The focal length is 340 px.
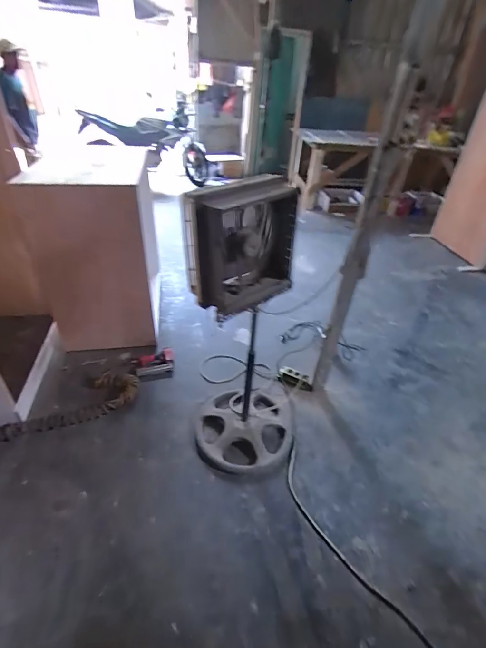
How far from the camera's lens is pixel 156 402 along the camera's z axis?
5.749 ft

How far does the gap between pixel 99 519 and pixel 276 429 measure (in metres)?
0.85

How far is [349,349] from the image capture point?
6.961 ft

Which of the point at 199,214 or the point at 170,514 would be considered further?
the point at 170,514

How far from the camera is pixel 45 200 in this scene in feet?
5.17

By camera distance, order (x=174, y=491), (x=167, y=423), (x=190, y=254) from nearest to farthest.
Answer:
(x=190, y=254) → (x=174, y=491) → (x=167, y=423)

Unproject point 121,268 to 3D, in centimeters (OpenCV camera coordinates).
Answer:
(-68.8, -31.2, 190.7)

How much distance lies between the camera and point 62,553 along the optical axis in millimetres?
1238

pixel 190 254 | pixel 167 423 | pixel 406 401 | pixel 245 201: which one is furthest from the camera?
pixel 406 401

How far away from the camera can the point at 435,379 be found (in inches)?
80.63

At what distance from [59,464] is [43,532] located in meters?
0.27

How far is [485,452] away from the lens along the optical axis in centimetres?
168.3

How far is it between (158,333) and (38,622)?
148.5 centimetres

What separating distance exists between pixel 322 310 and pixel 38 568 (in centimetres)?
190.5

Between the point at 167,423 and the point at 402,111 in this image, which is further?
the point at 167,423

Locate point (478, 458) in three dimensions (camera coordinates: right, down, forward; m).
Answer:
(1.154, 0.660, 1.657)

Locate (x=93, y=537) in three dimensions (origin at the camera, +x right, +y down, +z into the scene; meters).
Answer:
(-0.569, 0.814, 1.288)

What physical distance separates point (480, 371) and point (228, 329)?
1594mm

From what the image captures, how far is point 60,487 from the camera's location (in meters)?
1.41

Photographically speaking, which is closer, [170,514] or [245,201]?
[245,201]

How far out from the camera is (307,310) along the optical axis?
2.30m

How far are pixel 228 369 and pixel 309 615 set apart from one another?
3.826ft

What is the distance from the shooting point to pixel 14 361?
1.83 meters
